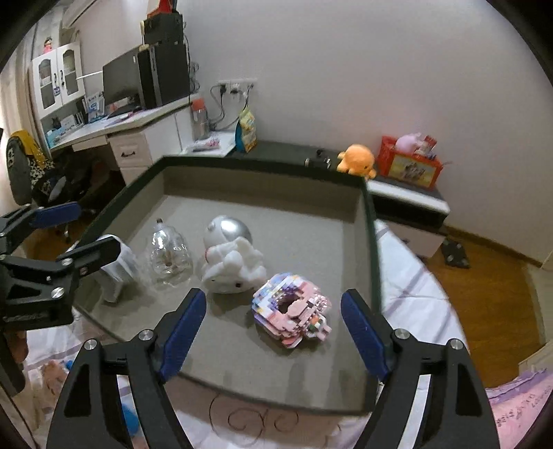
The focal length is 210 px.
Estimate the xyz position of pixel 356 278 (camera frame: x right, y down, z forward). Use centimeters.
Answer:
(7.5, 3.7, 17.7)

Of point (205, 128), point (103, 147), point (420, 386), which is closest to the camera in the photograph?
point (420, 386)

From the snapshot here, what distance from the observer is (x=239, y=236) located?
173mm

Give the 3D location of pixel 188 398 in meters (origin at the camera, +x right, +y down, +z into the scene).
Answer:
(-0.064, 0.124, 0.119)

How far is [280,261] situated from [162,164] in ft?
0.712

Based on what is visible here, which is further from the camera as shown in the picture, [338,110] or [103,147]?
[103,147]

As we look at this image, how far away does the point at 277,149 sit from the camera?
1097 millimetres

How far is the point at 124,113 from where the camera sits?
96.7 centimetres

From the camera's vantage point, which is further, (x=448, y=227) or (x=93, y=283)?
(x=448, y=227)

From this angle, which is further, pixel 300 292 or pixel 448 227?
pixel 448 227

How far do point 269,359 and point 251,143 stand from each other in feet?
3.771

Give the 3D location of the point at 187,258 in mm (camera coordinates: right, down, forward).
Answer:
(-84, 22, 199)

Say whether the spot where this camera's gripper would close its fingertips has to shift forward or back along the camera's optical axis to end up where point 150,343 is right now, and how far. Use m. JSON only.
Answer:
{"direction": "back", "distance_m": 0.066}

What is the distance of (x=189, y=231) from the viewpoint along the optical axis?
236mm

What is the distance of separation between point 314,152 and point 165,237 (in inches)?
41.68

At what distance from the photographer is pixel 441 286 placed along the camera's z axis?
0.918m

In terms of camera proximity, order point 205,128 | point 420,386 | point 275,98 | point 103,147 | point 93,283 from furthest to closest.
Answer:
point 103,147
point 205,128
point 275,98
point 93,283
point 420,386

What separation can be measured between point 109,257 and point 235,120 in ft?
4.096

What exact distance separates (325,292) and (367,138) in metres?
1.137

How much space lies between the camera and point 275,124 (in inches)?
43.80

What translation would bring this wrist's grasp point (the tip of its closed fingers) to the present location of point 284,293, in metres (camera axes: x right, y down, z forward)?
(0.008, 0.006, 0.029)

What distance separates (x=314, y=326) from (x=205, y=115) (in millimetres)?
1287

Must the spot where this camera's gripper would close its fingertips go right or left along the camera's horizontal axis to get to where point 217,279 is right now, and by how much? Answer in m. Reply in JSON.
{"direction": "left", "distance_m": 0.043}

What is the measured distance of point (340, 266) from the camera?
0.666 feet

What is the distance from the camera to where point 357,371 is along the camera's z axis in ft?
0.432

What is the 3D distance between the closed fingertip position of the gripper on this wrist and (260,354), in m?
0.056

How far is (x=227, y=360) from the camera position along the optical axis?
0.141m
